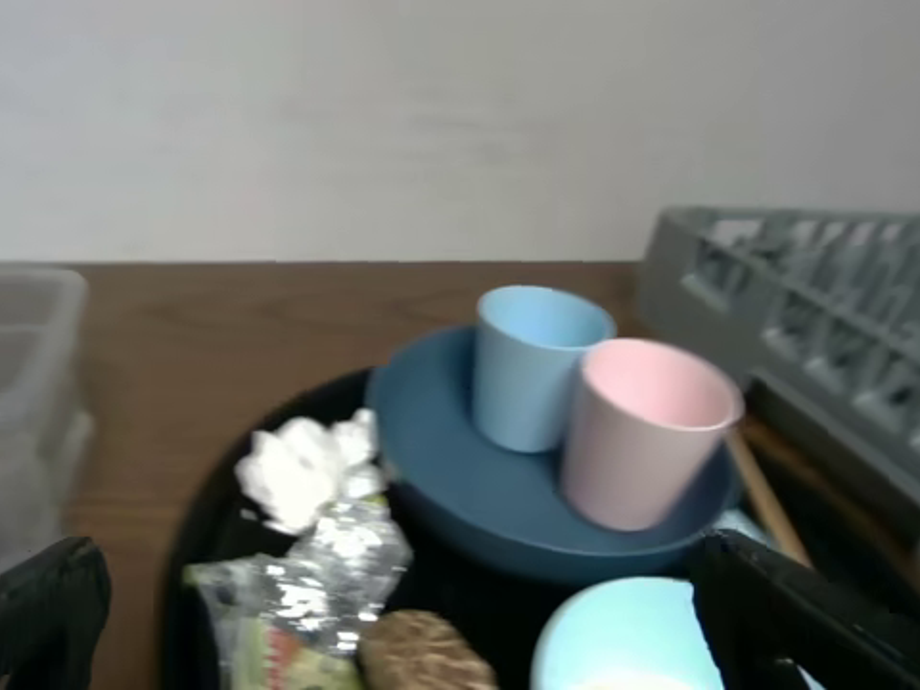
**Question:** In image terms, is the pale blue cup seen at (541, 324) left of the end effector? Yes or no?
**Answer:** no

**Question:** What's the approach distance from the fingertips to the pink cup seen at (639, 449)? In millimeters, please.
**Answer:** 168 millimeters

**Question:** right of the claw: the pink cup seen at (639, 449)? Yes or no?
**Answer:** yes

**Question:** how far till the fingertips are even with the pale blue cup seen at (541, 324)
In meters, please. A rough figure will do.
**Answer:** 0.28 meters

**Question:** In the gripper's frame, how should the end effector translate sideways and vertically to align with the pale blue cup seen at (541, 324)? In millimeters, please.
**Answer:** right: 85 millimeters, then down: 86 millimeters

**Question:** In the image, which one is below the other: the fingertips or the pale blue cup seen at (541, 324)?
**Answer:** the fingertips

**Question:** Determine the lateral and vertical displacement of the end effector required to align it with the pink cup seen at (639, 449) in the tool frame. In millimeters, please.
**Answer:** right: 110 millimeters, then down: 99 millimeters

